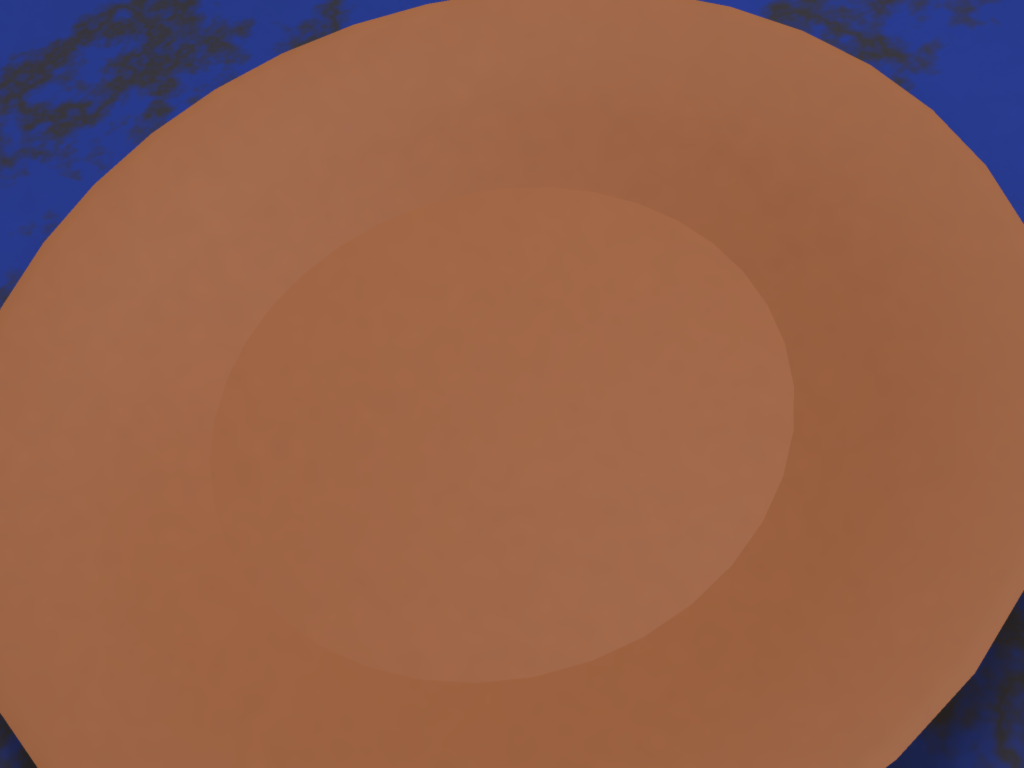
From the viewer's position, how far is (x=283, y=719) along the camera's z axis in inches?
7.43

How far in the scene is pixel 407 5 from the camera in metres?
0.298

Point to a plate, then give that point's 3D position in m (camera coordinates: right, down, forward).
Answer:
[516,409], at (0.001, 0.004, 0.221)

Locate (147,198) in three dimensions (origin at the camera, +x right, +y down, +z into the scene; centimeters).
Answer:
(-7.1, -3.6, 24.8)

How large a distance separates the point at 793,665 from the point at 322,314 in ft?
0.366

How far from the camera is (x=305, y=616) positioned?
20.5 centimetres

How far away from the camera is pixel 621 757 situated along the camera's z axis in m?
0.175

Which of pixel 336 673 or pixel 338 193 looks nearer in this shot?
pixel 336 673

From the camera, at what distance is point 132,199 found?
247 millimetres

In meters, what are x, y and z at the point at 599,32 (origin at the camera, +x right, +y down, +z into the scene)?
(0.017, -0.070, 0.254)

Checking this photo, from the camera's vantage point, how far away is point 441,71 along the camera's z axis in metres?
0.259

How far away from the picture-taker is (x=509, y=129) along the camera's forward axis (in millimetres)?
255

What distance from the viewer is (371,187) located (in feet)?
0.835

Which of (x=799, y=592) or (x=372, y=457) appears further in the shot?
(x=372, y=457)

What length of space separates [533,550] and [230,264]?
3.42 inches

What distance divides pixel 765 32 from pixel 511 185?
0.185ft

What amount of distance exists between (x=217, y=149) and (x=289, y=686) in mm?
113

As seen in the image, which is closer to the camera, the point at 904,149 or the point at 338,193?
the point at 904,149
